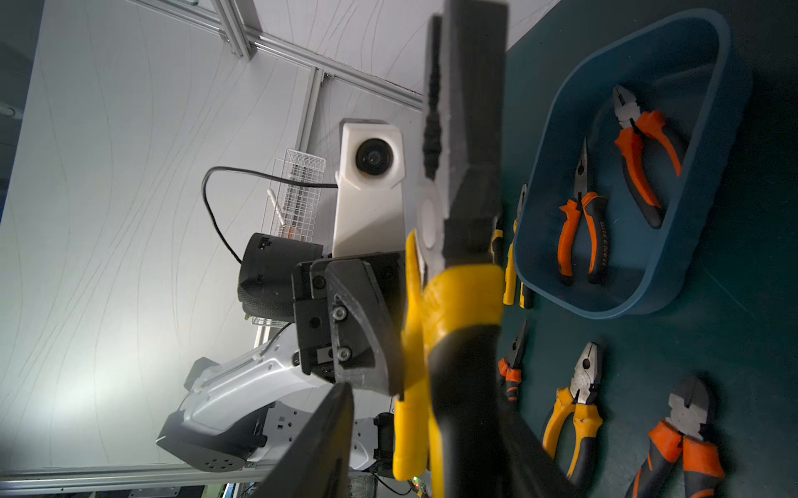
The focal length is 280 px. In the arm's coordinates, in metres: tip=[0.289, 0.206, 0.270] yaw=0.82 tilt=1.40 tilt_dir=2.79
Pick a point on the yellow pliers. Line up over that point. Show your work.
Yellow pliers: pixel (575, 400)
Where the gripper would land: (791, 440)
Error right in the image: about -0.134 m
Error up in the image: about 0.044 m
Image right, in the arm's axes = (cos(yaw), sin(yaw)) = (cos(0.82), sin(0.82)) = (0.682, 0.731)
Image up, in the arm's axes = (-sin(yaw), cos(yaw)) = (-0.731, 0.682)
Move = error right * image right + error up * image up = -0.134 * (0.682, 0.731) + 0.044 * (-0.731, 0.682) = (-0.124, -0.068) m
Target = tip + move = (0.289, 0.206) + (-0.124, -0.068) = (0.165, 0.138) m
Distance to move = sqrt((-0.124)^2 + (-0.068)^2) = 0.141 m
Lined up already (within 0.02 m)? 0.141 >= 0.02, so no
